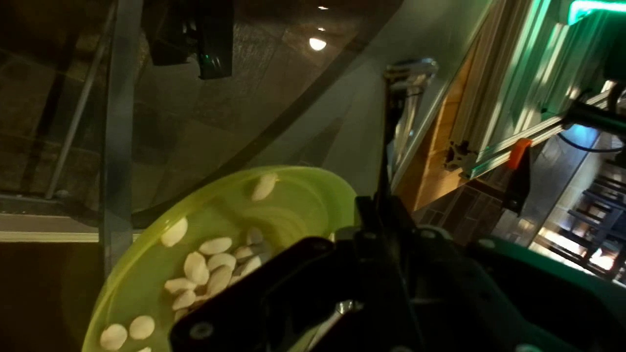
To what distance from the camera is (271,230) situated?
8.79 inches

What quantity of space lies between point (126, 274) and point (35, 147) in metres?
0.806

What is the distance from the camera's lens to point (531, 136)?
47.0 cm

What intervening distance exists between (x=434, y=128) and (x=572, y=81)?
24.9 centimetres

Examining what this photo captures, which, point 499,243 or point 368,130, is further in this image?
point 368,130

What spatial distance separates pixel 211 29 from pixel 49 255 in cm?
59.4

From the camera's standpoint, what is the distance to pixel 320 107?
33.1cm

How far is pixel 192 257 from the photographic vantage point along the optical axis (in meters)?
0.192

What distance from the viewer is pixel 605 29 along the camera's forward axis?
0.460 m

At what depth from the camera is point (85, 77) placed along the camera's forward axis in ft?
2.530

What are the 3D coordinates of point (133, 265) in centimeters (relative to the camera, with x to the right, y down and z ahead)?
(-8.4, 4.0, 16.4)

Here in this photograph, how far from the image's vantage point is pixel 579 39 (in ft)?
1.363

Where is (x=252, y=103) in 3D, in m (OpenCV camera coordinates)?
(-0.188, -0.224, 1.068)

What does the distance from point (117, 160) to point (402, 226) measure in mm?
541

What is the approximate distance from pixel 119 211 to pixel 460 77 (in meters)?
0.487

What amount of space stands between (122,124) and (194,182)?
0.503m

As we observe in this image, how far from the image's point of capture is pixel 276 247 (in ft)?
0.760

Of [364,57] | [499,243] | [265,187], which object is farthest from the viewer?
[364,57]

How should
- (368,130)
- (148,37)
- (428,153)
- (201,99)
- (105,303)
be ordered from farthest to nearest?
(201,99) > (148,37) > (428,153) > (368,130) > (105,303)

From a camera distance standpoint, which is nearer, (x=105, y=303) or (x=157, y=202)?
(x=105, y=303)

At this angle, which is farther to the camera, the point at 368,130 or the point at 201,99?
the point at 201,99

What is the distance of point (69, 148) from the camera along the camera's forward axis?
790 mm

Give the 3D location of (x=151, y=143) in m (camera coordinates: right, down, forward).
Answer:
(-0.428, -0.090, 0.935)
